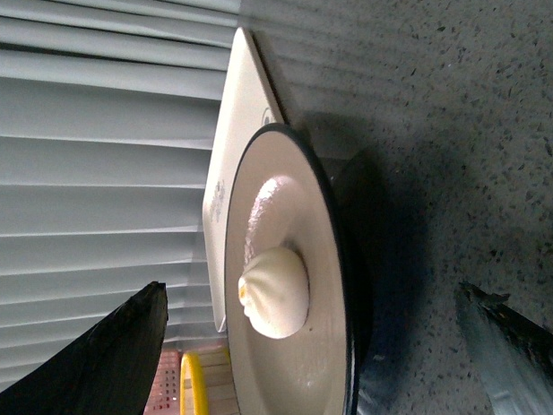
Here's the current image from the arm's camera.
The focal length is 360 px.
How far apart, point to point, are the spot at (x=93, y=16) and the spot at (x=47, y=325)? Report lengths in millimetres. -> 994
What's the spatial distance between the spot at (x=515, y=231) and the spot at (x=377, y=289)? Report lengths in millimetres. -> 86
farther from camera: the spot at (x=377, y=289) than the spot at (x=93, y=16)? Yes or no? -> No
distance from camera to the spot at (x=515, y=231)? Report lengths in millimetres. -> 121
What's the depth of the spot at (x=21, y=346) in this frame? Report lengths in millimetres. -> 1147
